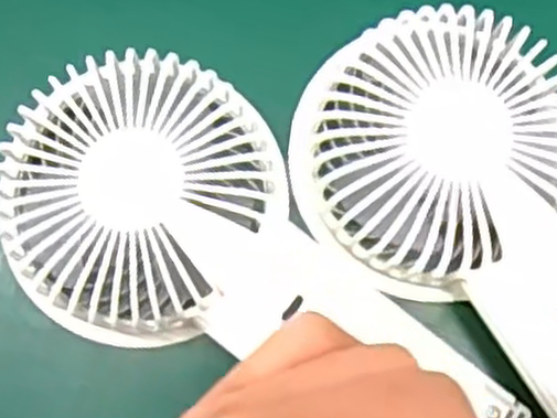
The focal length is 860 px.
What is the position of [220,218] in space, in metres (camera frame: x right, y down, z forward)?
(-0.016, 0.003, 0.241)

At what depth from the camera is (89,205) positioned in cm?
23.4

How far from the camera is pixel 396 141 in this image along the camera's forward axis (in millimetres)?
246

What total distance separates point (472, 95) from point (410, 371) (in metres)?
0.086

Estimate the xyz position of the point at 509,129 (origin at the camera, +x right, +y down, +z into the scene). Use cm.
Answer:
(6.5, -2.2, 24.4)

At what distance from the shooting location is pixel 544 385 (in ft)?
0.807

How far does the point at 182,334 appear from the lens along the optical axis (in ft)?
0.877

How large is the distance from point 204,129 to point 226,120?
11mm

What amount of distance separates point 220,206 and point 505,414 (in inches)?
3.88

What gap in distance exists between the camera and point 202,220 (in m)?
0.240

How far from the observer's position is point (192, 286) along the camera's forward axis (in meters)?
0.238

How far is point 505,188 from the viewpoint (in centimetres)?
24.2

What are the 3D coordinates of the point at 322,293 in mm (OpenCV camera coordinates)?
(12, 24, 244)

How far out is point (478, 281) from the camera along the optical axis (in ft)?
0.811

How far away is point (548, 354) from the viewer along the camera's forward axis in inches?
9.63

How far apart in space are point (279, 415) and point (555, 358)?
100 mm

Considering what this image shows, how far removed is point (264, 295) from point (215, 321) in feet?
0.051
